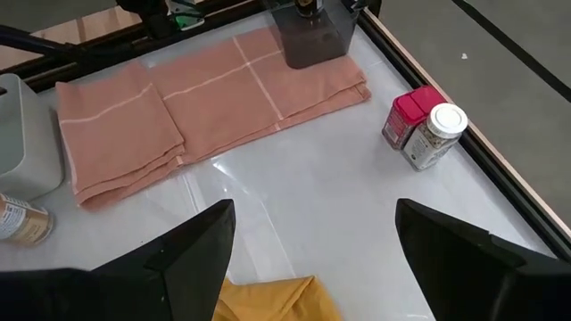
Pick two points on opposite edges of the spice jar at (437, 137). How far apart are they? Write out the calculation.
Real size ≈ 4.9 cm
Opposite edges: (421, 124), (449, 148)
Apparent size = √((449 − 421)² + (148 − 124)²) = 37 px
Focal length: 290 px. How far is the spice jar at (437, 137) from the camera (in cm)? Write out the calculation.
Distance = focal length × real size ÷ apparent size = 290 × 4.9 ÷ 37 = 38.4 cm
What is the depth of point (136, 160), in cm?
46.3
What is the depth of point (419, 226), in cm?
8.9
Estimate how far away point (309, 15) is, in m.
0.550
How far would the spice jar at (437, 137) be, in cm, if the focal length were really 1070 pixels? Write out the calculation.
Distance = focal length × real size ÷ apparent size = 1070 × 4.9 ÷ 37 = 141.7 cm
